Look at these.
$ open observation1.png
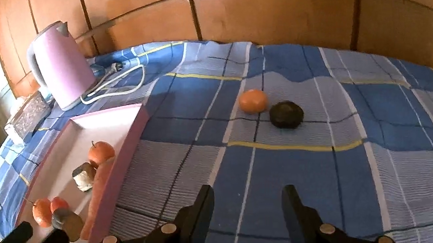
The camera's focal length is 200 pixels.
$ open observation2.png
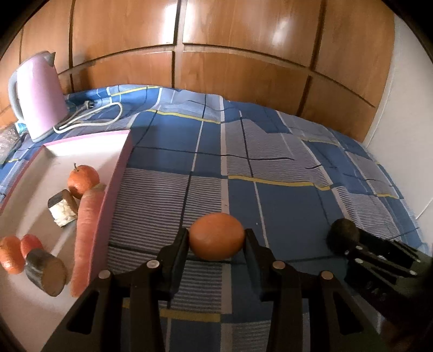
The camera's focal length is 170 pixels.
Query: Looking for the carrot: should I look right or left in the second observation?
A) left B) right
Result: A
